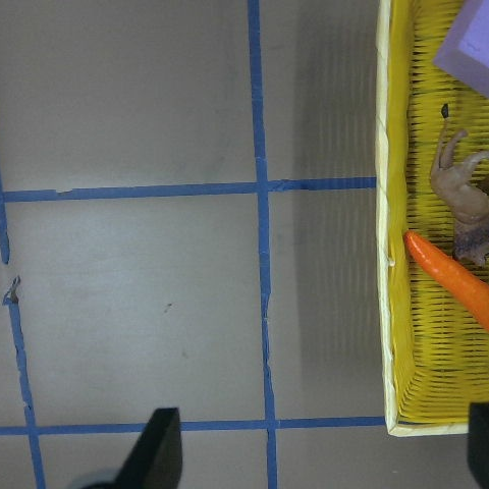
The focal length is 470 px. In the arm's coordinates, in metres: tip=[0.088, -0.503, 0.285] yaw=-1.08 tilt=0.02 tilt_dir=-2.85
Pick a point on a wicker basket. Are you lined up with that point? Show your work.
Wicker basket: pixel (443, 364)
Where the gripper would land: (303, 269)
Offset right in the image ≈ 0.129 m
Offset up in the image ≈ -0.090 m
Image right, in the arm's axes = (cos(yaw), sin(yaw)) = (cos(-1.08), sin(-1.08)) = (0.471, -0.882)
Image up, in the arm's axes = (-sin(yaw), cos(yaw)) = (0.882, 0.471)
Move = offset right * image right + offset up * image up = 0.129 * (0.471, -0.882) + (-0.090) * (0.882, 0.471) = (-0.019, -0.156) m
New position = tip + move = (0.088, -0.503) + (-0.019, -0.156) = (0.069, -0.659) m
Distance to move = sqrt((-0.019)^2 + (-0.156)^2) = 0.157 m
Lined up (within 0.02 m)? 0.157 >= 0.02, so no
